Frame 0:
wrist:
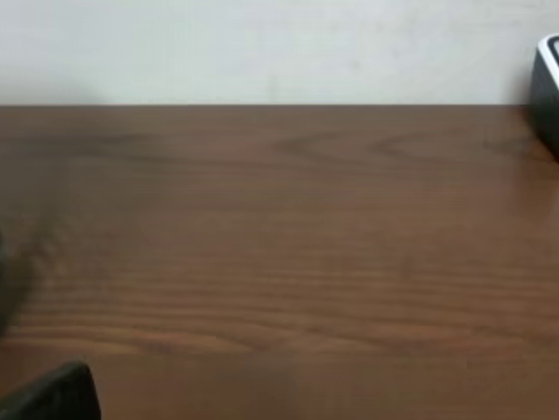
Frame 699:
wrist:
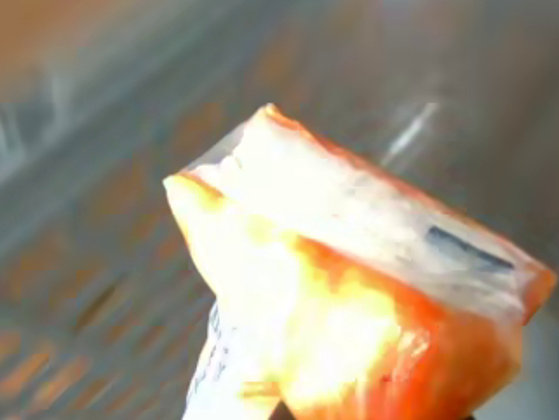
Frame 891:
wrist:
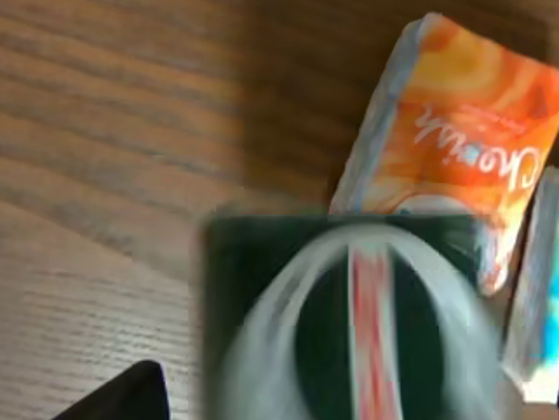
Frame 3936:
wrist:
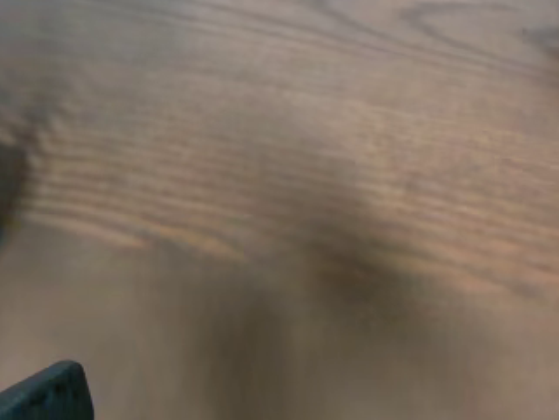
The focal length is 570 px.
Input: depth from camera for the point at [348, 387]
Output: It's roughly 30.5cm from the lens.
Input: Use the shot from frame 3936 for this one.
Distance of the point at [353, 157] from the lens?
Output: Maybe 38.4cm.
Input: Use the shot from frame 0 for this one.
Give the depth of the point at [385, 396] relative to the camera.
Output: Its depth is about 28.4cm.
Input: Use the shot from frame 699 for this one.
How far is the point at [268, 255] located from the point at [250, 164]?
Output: Roughly 1.6cm.
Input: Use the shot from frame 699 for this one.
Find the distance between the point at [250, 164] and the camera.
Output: 8.5cm or so.
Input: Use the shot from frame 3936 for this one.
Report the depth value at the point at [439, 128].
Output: It's 40.0cm away.
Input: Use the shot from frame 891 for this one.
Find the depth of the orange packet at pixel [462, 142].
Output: I'd estimate 15.6cm.
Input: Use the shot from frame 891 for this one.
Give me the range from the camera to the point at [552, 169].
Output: 17.5cm or so.
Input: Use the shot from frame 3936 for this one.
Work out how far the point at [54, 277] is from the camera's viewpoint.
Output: I'd estimate 33.6cm.
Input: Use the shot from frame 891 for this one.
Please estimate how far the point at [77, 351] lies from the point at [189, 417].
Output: About 4.2cm, straight-line.
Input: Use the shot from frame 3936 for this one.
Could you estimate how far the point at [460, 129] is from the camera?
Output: That's 39.9cm.
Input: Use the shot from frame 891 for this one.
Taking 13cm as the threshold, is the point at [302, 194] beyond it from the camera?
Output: yes
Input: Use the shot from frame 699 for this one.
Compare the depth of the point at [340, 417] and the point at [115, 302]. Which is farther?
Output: The point at [115, 302] lies farther out.
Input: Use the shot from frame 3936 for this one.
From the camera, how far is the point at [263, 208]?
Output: It's roughly 36.2cm from the lens.
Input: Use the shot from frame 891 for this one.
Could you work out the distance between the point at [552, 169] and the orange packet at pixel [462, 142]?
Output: 4.3cm or so.
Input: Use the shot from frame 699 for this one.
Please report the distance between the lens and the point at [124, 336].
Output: I'd say 27.1cm.
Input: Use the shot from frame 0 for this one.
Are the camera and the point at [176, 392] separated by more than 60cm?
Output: no
